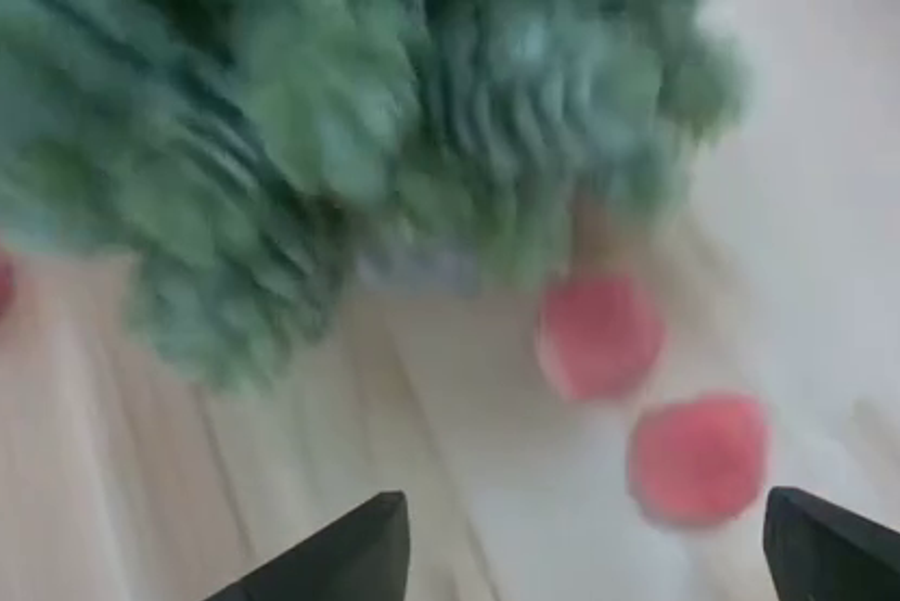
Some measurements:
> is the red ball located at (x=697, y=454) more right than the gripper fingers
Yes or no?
Yes
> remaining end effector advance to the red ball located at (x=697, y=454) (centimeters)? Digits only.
6
